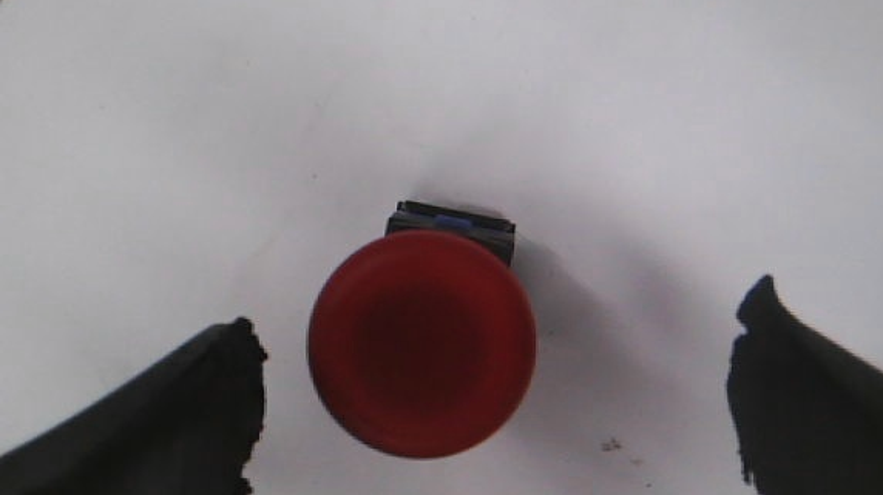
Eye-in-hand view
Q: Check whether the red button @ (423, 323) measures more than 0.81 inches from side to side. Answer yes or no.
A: yes
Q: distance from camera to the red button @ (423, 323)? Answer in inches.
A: Relative to the camera, the red button @ (423, 323) sits at a depth of 5.0 inches.
